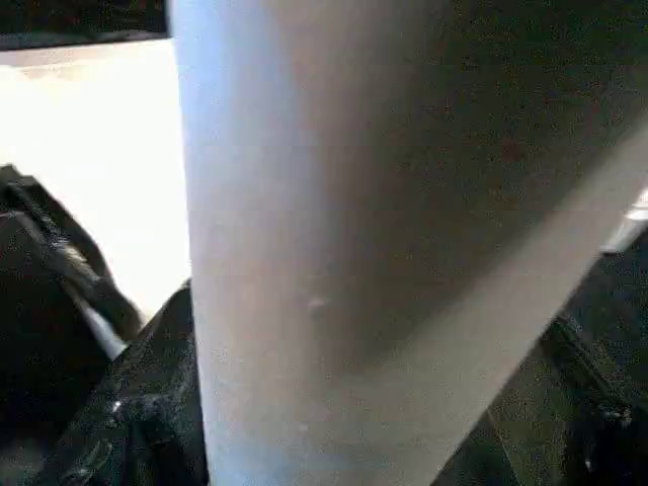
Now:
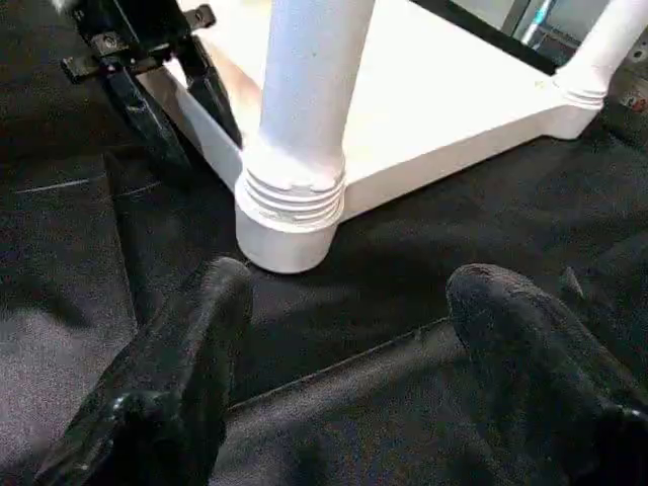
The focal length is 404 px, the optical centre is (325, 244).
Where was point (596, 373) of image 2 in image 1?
on the gripper
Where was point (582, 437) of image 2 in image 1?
on the gripper
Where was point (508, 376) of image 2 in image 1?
on the gripper
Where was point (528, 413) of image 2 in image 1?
on the gripper
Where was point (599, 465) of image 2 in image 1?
on the gripper
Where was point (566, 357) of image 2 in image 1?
on the gripper
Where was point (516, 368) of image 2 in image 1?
on the gripper
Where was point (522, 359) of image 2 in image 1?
on the gripper
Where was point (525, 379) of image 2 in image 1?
on the gripper
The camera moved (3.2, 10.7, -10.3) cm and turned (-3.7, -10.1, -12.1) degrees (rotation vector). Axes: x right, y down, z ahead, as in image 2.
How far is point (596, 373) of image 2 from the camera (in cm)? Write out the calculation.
In image 1: it moves with the camera, so can't triangulate
Depth by eye: about 6.4 cm
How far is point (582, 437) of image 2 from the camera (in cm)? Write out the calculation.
In image 1: it moves with the camera, so can't triangulate
Depth by eye: about 6.3 cm
